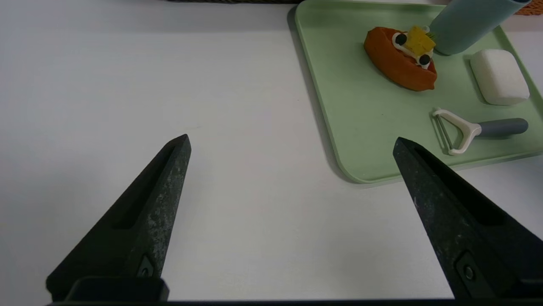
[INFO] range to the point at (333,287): 26 cm
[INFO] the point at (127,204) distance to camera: 8 cm
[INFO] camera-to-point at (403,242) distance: 30 cm
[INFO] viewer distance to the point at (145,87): 29 cm
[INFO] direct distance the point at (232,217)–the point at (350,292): 14 cm
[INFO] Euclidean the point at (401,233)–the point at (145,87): 32 cm
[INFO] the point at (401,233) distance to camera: 30 cm
